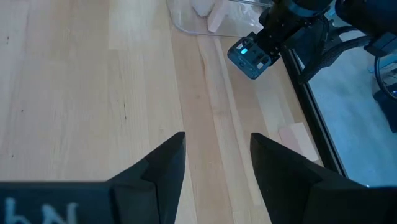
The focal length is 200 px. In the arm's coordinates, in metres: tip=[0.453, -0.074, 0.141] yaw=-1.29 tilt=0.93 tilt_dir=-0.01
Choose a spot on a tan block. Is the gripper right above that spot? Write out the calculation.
Tan block: at (298, 140)
Where the gripper would land: (162, 188)
Error right in the image: about 0.191 m
Error up in the image: about 0.073 m
Image right, in the arm's axes = (cos(yaw), sin(yaw)) = (cos(-1.29), sin(-1.29)) = (0.277, -0.961)
Image up, in the arm's axes = (-sin(yaw), cos(yaw)) = (0.961, 0.277)
Move = error right * image right + error up * image up = 0.191 * (0.277, -0.961) + 0.073 * (0.961, 0.277) = (0.123, -0.163) m
Target = tip + move = (0.453, -0.074) + (0.123, -0.163) = (0.576, -0.237) m
Length of the move = sqrt(0.123^2 + (-0.163)^2) = 0.204 m
Lined up (within 0.02 m)? 0.204 >= 0.02, so no
